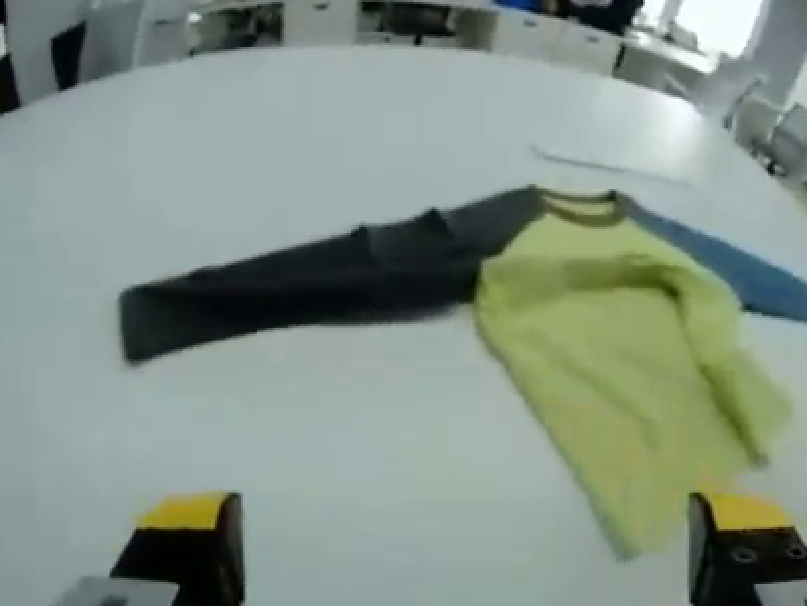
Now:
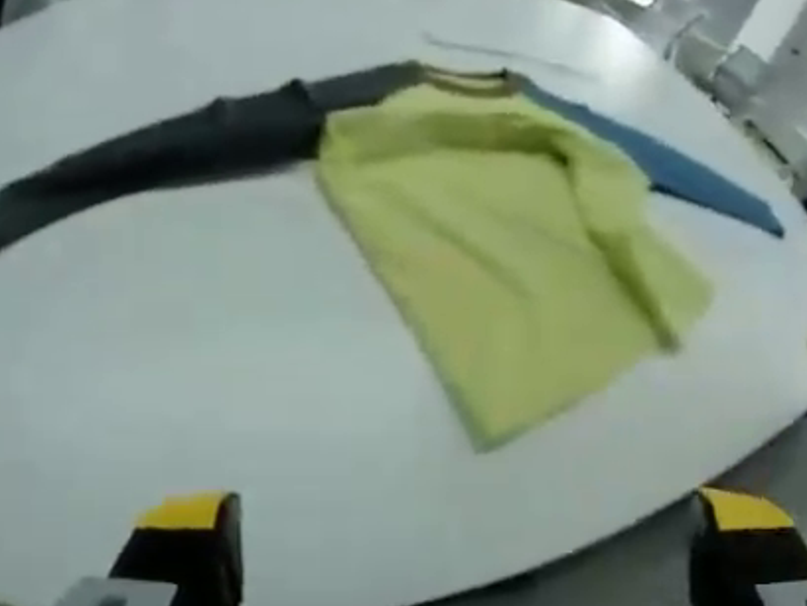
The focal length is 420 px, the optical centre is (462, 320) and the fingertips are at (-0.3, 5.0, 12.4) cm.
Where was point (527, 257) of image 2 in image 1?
[653, 397]
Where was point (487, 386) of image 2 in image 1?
[629, 514]
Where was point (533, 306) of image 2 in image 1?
[659, 442]
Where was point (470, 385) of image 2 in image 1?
[617, 515]
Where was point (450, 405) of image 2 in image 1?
[599, 528]
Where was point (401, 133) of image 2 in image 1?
[546, 280]
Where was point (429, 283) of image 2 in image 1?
[581, 429]
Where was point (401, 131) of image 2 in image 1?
[546, 278]
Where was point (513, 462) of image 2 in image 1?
[644, 568]
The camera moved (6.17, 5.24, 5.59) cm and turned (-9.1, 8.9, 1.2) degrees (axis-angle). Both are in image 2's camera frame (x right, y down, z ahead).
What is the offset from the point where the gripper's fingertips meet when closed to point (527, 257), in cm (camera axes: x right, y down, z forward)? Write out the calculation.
In image 1: (653, 397)
Lens distortion: too large to triangulate
Depth by eye ≈ 28.7 cm
Right of the camera = (x − centre x) × depth / focal length = (527 − 462) × 28.7 / 420 = 4.4 cm
Down from the camera = (y − centre y) × depth / focal length = (257 − 320) × 28.7 / 420 = -4.3 cm
Offset = (right, down, depth) − fingertips = (4.4, -4.3, 28.7) − (-0.3, 5.0, 12.4) = (4.7, -9.3, 16.3) cm
If I closed now, would that point be between the fingertips? no
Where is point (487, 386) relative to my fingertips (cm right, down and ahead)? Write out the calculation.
In image 1: (629, 514)
Lens distortion: too large to triangulate
Depth by eye ≈ 22.4 cm
Right of the camera = (x − centre x) × depth / focal length = (487 − 462) × 22.4 / 420 = 1.3 cm
Down from the camera = (y − centre y) × depth / focal length = (386 − 320) × 22.4 / 420 = 3.5 cm
Offset = (right, down, depth) − fingertips = (1.3, 3.5, 22.4) − (-0.3, 5.0, 12.4) = (1.6, -1.5, 10.0) cm
If I closed now, would that point be between the fingertips? no
